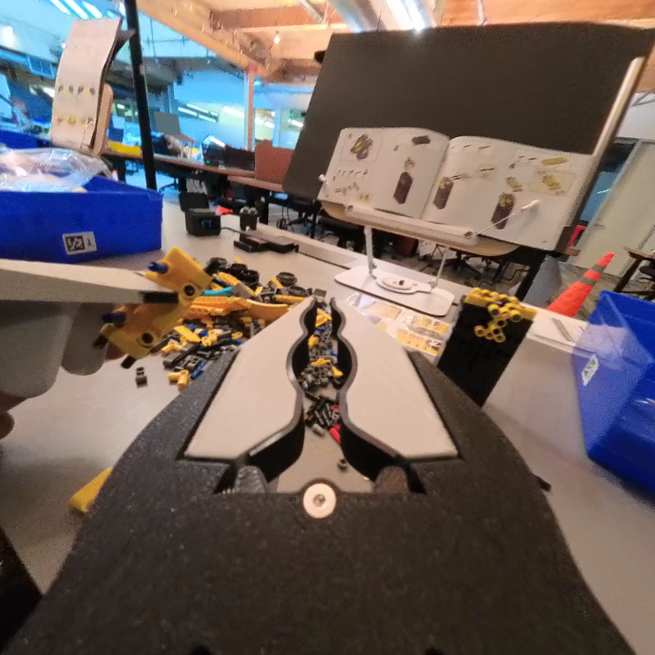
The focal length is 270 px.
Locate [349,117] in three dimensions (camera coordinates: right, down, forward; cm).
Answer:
(3.8, -36.6, 48.0)

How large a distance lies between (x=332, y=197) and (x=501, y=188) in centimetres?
25.8

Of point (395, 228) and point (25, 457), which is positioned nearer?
point (25, 457)

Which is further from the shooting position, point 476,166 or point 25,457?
point 476,166

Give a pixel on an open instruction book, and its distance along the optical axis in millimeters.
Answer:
[442,177], 415 millimeters

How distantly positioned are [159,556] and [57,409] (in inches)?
9.31

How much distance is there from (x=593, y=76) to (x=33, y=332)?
2.041 ft

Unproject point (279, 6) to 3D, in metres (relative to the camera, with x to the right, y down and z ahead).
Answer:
(-0.813, -5.437, 4.661)

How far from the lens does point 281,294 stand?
0.421 metres

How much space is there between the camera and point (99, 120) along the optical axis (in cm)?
95.6

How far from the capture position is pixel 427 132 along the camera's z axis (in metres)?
0.418

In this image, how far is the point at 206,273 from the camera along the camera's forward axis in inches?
5.66

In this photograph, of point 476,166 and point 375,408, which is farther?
point 476,166

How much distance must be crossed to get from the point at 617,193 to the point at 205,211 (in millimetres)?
6877

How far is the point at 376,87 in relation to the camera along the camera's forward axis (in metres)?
0.461

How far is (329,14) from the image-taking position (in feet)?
14.457

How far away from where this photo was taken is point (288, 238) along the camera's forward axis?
0.820 m

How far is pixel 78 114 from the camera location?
995 mm
